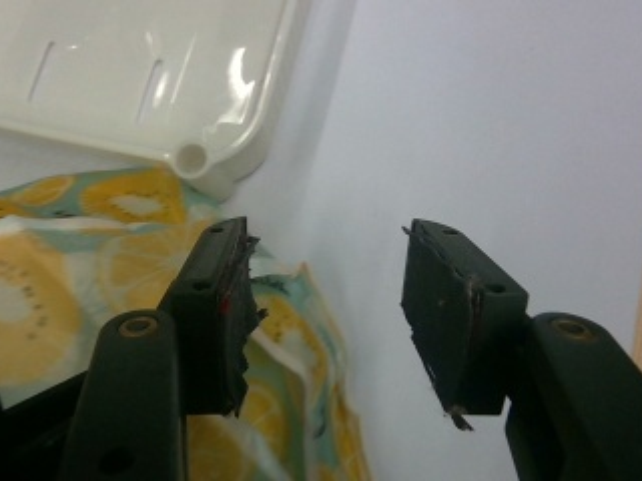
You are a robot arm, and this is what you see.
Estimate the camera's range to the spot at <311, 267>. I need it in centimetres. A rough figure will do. 19 cm
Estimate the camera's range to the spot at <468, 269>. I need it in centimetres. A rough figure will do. 8 cm
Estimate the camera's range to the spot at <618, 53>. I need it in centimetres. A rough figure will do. 20 cm
